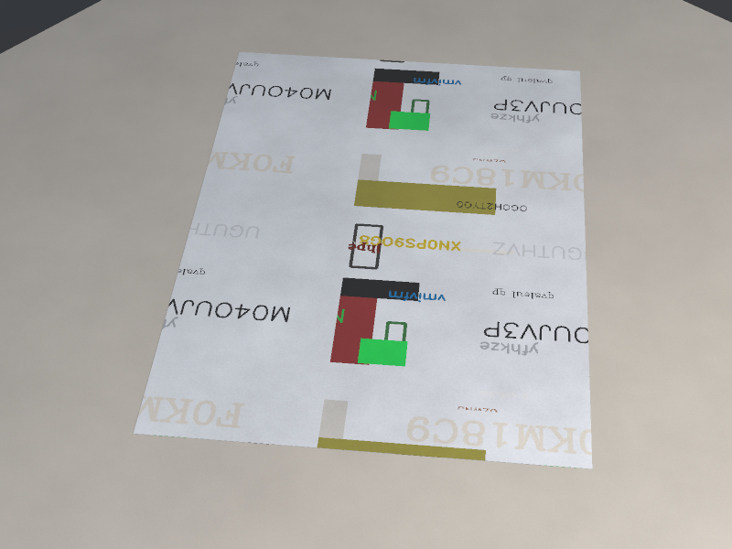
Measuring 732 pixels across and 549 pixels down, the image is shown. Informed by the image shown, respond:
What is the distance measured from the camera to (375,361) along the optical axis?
62.8 centimetres

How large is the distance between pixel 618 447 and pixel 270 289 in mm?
192

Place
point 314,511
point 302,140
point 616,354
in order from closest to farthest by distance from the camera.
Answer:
point 314,511 → point 616,354 → point 302,140

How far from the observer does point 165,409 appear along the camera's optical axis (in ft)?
1.994

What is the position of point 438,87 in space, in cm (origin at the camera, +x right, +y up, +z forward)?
(4.4, 11.2, 77.9)

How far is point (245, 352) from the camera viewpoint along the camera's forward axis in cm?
63.2

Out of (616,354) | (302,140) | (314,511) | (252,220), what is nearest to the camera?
(314,511)

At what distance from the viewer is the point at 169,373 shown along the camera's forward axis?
0.623 metres

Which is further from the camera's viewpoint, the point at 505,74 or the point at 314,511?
the point at 505,74

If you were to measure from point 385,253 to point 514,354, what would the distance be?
0.306 ft

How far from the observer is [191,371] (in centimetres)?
62.4

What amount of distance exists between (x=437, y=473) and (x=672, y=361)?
13.4 cm

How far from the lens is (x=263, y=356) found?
2.068 ft

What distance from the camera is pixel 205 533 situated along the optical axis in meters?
0.560

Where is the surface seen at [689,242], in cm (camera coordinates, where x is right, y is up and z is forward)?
(17.1, 1.7, 68.5)

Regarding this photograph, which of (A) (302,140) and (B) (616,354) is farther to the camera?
(A) (302,140)

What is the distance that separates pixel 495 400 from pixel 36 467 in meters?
0.213

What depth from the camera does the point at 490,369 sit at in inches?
24.59

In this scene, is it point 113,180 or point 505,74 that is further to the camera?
point 505,74

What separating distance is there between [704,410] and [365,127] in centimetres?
26.2

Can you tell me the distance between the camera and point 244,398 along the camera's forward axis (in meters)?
0.612

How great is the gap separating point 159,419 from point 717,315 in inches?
11.02

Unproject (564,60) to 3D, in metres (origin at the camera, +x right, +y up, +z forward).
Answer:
(0.122, 0.131, 0.798)
